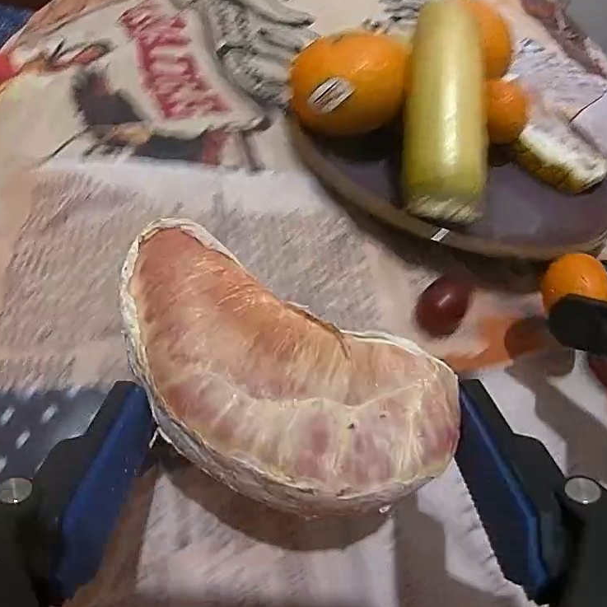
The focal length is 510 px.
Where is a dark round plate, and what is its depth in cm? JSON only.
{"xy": [529, 219], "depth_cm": 24.1}
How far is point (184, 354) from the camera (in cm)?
10.8
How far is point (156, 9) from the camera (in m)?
0.379
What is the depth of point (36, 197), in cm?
19.7
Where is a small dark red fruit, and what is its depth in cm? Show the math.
Location: (443, 304)
Endpoints: (428, 334), (455, 278)
Apparent size = sqrt((455 - 428)^2 + (334 - 278)^2) = 62 px
Physical size ≈ 2.4 cm
Distance from the camera = focal length * physical size / apparent size = 510 * 2.4 / 62 = 19.7 cm
